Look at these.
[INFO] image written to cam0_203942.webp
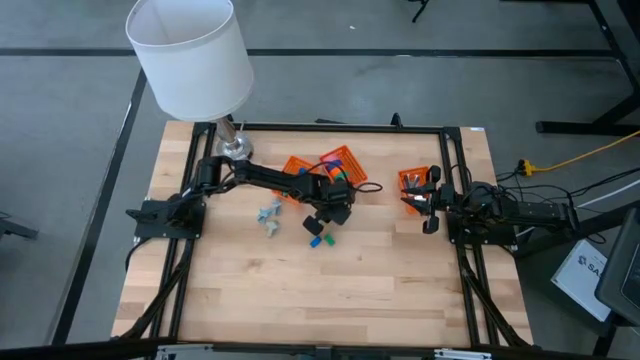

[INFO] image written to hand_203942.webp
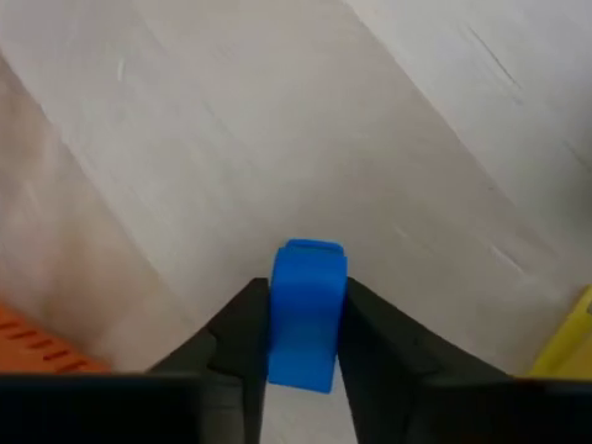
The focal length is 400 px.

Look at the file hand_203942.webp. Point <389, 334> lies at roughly 7cm from the camera.
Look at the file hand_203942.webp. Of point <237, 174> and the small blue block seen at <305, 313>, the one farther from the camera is point <237, 174>.
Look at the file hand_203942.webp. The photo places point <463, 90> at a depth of 11cm.
